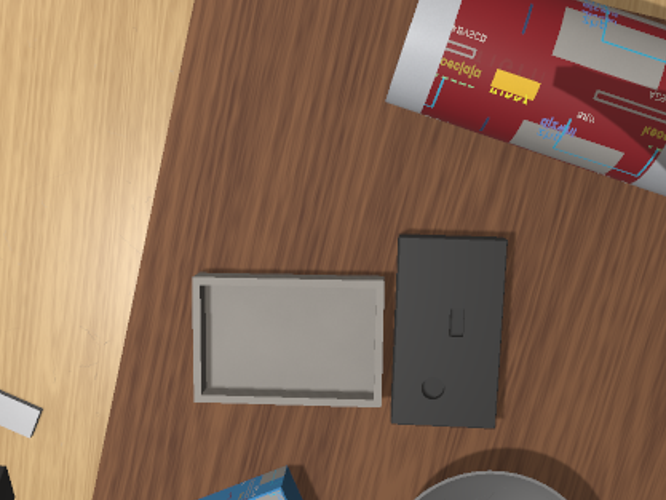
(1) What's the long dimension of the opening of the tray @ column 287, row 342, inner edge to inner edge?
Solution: 0.079 m.
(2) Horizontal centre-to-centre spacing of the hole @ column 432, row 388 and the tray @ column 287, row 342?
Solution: 0.069 m.
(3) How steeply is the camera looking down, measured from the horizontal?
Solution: 84°.
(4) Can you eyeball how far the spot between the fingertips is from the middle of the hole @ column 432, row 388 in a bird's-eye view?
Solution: 0.075 m.
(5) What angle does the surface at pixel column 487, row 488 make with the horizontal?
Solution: 46°.
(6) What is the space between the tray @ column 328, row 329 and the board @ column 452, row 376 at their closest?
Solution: 0.005 m.
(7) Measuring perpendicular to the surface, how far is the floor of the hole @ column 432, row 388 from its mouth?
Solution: 0.004 m.
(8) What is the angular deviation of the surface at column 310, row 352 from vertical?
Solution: 90°.
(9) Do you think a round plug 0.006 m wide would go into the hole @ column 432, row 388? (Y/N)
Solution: Y.
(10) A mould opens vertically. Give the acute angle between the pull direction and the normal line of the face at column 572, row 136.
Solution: 47°.
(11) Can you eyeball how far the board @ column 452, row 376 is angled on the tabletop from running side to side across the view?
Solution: 88°.
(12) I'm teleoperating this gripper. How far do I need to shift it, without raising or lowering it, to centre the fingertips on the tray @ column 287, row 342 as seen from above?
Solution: 0.060 m.
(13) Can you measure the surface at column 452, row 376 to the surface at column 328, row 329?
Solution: 0.061 m.
